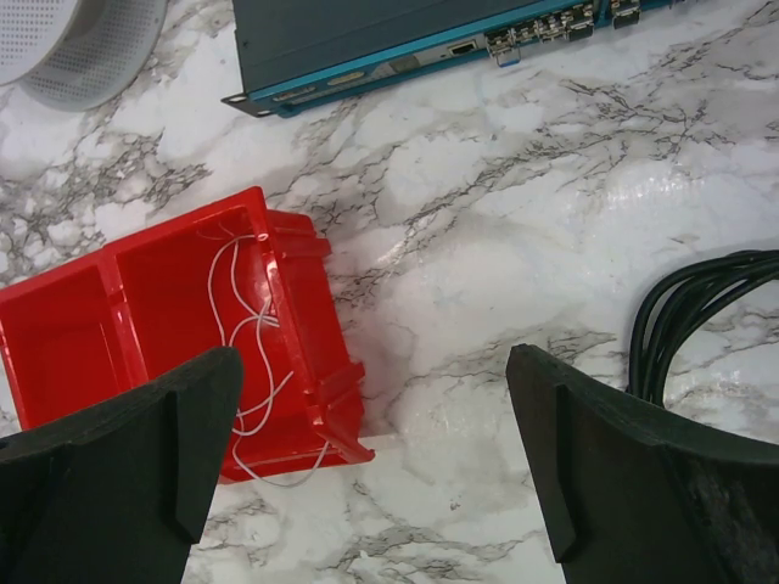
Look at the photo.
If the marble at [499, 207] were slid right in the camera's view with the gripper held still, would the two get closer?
No
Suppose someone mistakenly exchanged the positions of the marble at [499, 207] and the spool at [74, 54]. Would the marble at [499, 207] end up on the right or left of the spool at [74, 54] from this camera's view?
Left
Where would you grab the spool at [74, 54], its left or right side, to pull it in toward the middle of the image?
Right
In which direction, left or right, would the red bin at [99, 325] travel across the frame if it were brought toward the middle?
Right
